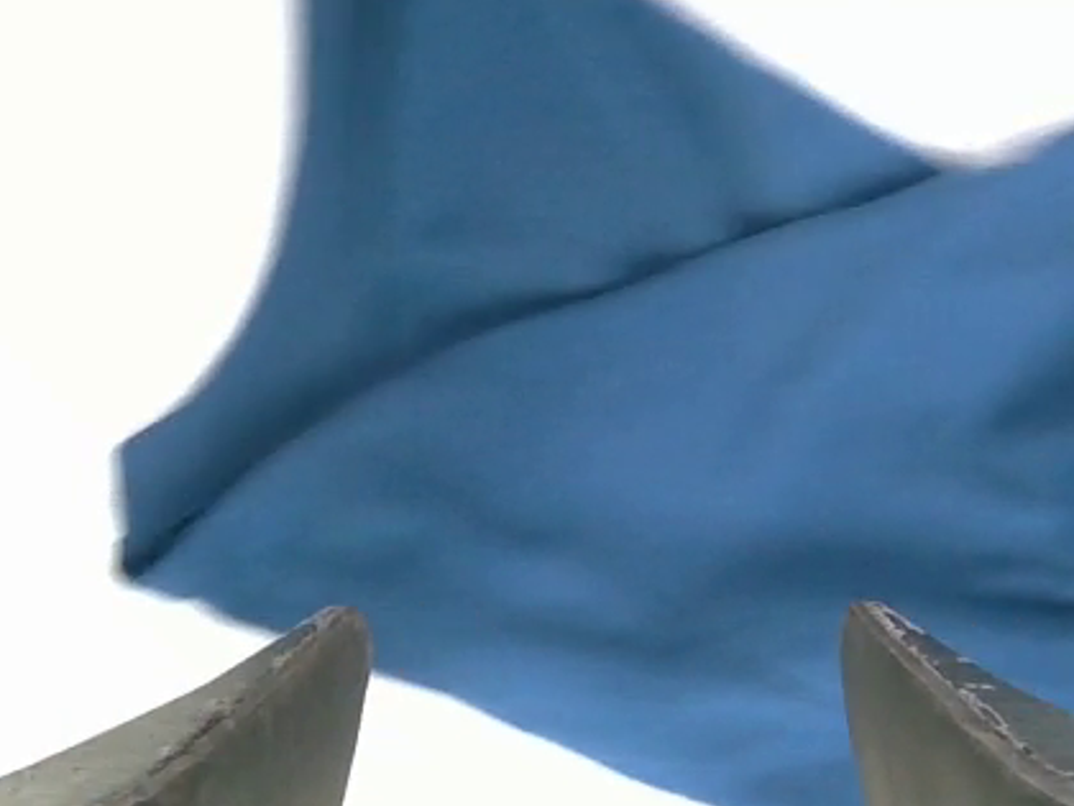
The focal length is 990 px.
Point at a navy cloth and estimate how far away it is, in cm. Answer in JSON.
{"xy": [635, 364], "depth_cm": 27.0}
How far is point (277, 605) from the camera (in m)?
0.269
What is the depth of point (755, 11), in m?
0.253
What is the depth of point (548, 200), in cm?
25.6
